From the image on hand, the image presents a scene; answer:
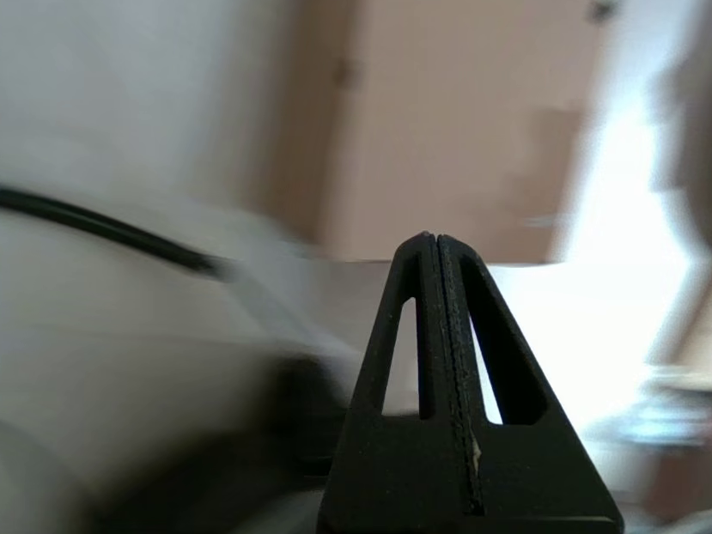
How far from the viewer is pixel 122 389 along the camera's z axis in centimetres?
59.6

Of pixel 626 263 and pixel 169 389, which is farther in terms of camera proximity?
pixel 626 263

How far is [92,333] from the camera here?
1.836 ft

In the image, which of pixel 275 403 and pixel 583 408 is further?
pixel 583 408

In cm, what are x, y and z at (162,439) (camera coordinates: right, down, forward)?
(-21.9, 19.4, 64.1)

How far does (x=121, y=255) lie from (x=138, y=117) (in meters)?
0.130

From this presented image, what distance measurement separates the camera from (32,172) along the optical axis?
0.486 m

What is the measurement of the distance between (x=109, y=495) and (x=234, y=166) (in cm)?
38.8

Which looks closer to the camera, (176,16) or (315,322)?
(176,16)

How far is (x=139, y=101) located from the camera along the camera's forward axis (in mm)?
508

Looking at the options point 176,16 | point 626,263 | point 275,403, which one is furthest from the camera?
point 626,263

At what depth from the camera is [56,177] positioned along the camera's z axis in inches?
19.54

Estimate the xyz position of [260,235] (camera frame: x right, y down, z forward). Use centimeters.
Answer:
(-10.4, -3.4, 61.4)

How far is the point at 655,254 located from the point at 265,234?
808mm

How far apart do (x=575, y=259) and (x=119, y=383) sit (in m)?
0.706

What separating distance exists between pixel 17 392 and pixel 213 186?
26.8 cm

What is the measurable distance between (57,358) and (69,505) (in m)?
0.180

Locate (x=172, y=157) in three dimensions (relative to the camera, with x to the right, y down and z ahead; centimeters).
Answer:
(-17.3, -10.3, 53.9)

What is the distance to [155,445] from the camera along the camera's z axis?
0.639m

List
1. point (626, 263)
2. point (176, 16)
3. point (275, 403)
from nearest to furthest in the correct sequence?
point (176, 16) → point (275, 403) → point (626, 263)

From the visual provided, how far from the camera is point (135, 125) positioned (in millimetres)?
513

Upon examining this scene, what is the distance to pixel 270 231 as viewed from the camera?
61.9 centimetres

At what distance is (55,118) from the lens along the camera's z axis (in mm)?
481
